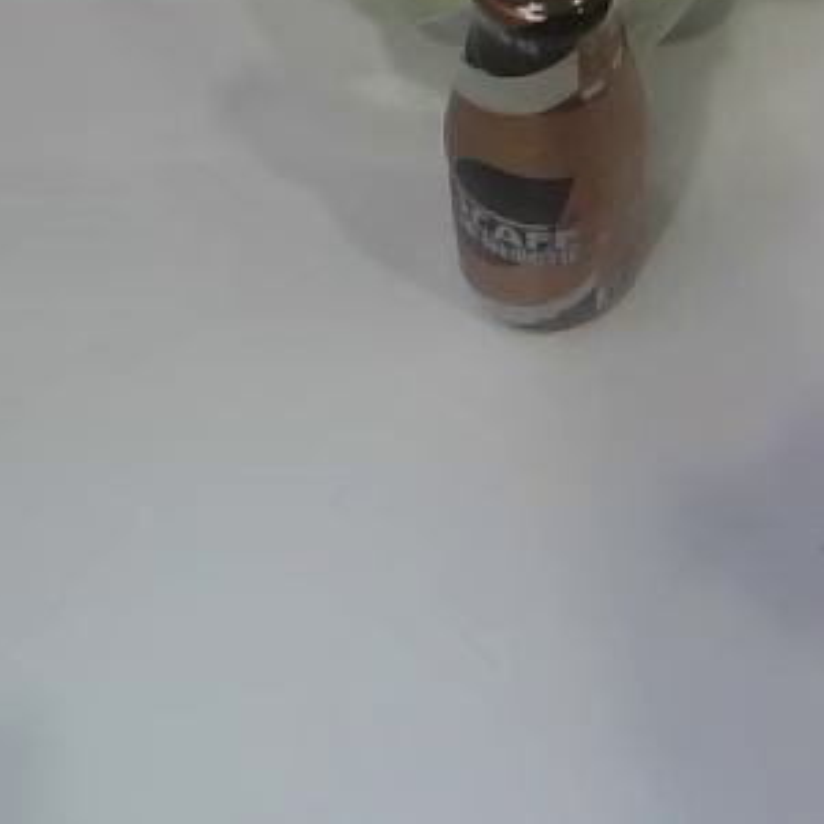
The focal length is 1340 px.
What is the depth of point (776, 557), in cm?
41.9
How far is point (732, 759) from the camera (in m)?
0.40
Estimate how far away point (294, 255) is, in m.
0.45
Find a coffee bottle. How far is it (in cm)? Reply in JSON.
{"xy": [543, 130], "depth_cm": 34.4}
